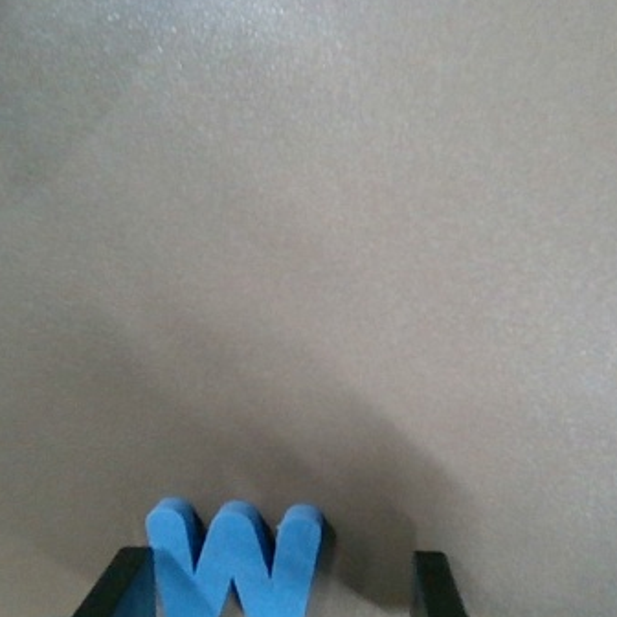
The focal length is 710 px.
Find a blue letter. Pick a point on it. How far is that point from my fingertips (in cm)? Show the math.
Where the fingertips would meet: pixel (282, 605), depth: about 16.4 cm
Blue letter: pixel (197, 568), depth: about 15.2 cm
Ahead = object depth - fingertip depth = 15.2 - 16.4 = -1.2 cm
Right of the fingertips: about -1.8 cm
Down from the fingertips: about -1.2 cm
Total distance = sqrt(ahead^2 + right^2 + down^2) = sqrt((-1.2)^2 + (-1.8)^2 + (-1.2)^2) = 2.5 cm
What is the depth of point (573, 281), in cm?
15.1
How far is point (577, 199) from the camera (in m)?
0.149
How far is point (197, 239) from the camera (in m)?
0.155
